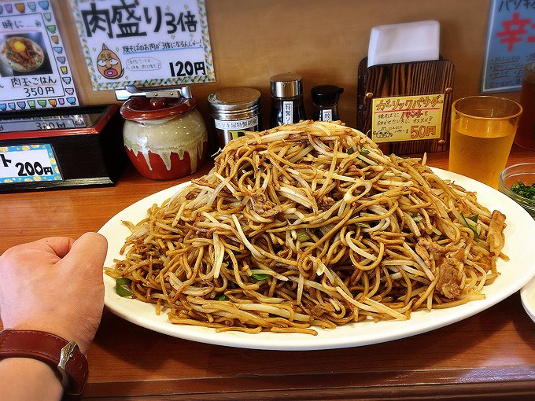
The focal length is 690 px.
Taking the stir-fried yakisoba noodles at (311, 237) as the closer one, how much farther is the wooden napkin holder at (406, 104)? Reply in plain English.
Just about 19.2 cm.

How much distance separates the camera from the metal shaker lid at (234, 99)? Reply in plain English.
Depth: 76.8 cm.

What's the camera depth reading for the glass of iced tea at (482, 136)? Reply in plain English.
Looks like 69.0 cm.

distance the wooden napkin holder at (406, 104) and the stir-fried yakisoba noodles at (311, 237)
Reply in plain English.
It comes to 26.3 cm.

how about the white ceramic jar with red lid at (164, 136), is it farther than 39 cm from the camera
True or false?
True

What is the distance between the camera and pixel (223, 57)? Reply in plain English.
79.5 cm from the camera.

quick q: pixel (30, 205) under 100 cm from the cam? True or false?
True

